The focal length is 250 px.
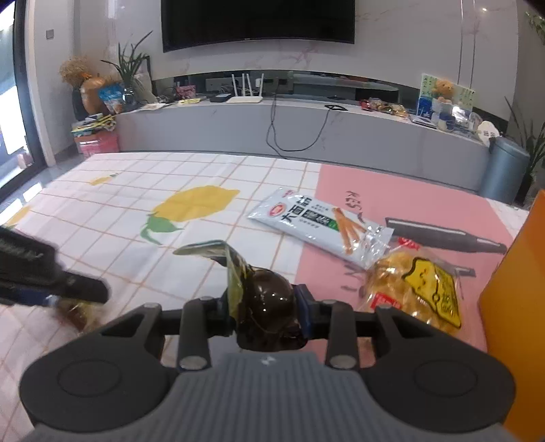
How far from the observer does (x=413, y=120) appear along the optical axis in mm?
1127

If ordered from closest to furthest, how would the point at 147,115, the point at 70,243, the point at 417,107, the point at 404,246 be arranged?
the point at 404,246, the point at 70,243, the point at 417,107, the point at 147,115

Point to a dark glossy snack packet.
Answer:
(269,306)

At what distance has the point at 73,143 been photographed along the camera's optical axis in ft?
6.016

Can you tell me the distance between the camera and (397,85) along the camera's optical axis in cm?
122.7

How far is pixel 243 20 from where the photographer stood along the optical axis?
3.576 feet

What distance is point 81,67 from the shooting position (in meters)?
1.389

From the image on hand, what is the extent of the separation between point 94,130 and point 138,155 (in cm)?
149.3

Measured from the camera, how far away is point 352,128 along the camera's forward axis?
3.961 ft

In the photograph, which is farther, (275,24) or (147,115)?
(147,115)

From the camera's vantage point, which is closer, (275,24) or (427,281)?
(427,281)

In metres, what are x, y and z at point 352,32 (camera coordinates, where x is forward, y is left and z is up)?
(1.006, -0.447, 1.055)

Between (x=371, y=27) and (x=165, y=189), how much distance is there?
58.55 inches

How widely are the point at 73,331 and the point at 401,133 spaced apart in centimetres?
143.4

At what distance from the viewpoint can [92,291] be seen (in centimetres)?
12.5

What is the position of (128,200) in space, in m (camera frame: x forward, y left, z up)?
(0.297, 0.185, 0.037)

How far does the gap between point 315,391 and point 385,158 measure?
142.1 cm

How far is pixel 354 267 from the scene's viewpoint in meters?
0.206

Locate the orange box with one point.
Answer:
(517, 306)
